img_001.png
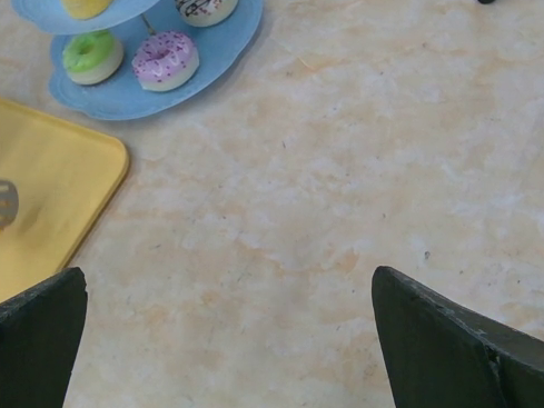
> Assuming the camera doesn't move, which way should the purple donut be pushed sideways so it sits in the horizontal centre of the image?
right
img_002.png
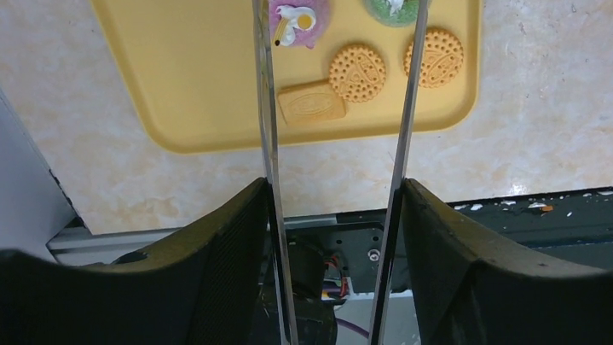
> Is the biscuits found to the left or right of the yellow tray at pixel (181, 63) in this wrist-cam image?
right
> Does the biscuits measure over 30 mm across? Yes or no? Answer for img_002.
yes
